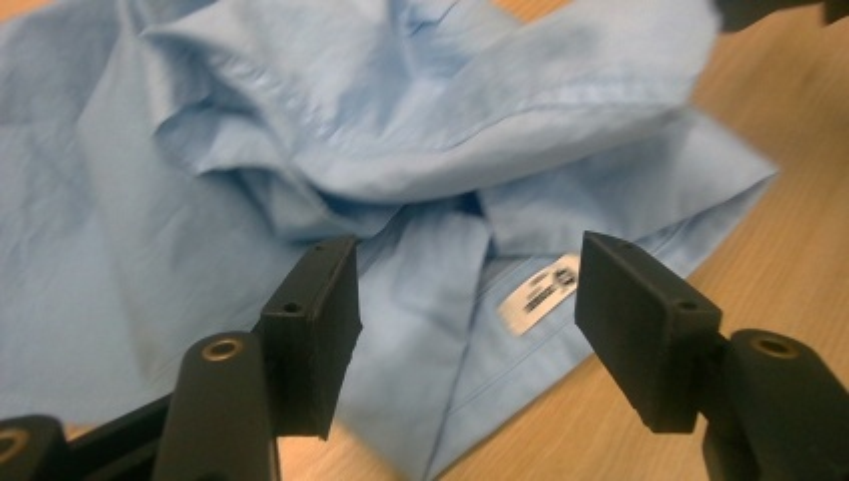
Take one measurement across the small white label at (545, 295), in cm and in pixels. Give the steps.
Actual span ≈ 1.1 cm
Opposite edges: (531, 279), (553, 305)
Span in the image = √((553 − 531)² + (305 − 279)²) = 34 px
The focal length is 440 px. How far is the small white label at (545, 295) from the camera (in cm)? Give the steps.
Depth = focal length × actual span ÷ span in the image = 440 × 1.1 ÷ 34 = 14.2 cm
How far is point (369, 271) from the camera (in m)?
0.15
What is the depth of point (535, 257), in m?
0.15
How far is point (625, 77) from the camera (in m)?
0.10
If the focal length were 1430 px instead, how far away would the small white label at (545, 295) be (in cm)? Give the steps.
Depth = focal length × actual span ÷ span in the image = 1430 × 1.1 ÷ 34 = 46.3 cm
